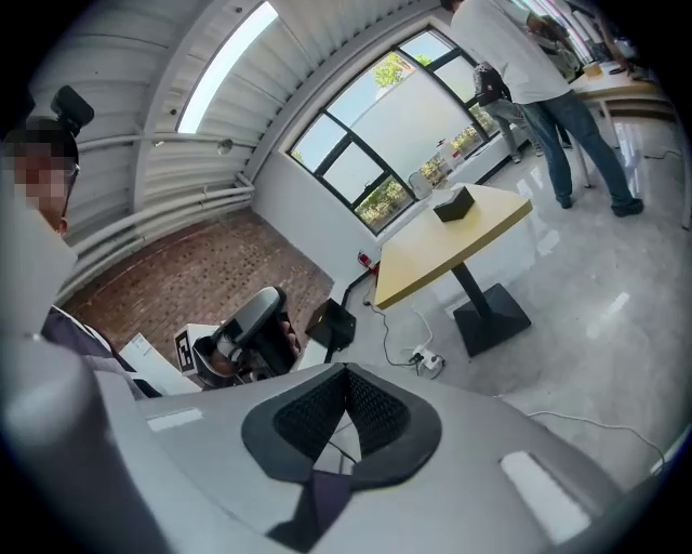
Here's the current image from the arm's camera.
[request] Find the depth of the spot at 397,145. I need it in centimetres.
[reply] 205.9 centimetres
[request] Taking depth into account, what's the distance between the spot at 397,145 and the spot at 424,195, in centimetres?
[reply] 89.7 centimetres
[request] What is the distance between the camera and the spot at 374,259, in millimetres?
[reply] 2820 millimetres
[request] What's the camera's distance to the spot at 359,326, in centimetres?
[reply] 200.3 centimetres
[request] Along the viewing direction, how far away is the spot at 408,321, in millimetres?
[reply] 1405 millimetres
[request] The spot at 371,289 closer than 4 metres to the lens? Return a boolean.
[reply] true
